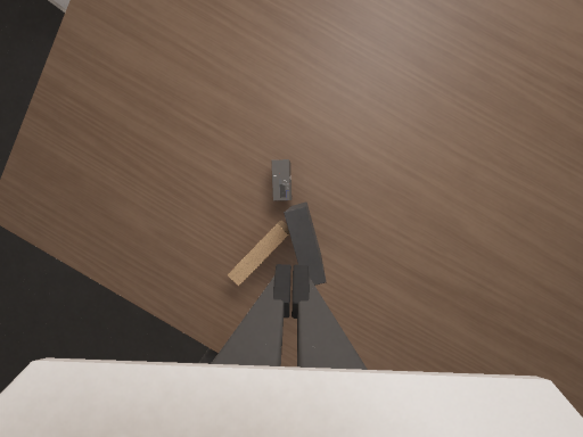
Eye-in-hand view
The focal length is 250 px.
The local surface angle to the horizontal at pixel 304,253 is 0 degrees.
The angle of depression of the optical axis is 83 degrees.
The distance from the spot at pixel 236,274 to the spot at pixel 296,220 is 0.17 metres.
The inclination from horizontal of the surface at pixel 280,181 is 0 degrees.
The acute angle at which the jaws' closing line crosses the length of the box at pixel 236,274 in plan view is 48 degrees.
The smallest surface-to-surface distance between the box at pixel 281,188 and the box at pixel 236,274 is 0.04 metres.
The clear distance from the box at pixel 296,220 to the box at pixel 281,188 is 0.01 metres.
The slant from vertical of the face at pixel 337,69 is 90 degrees.
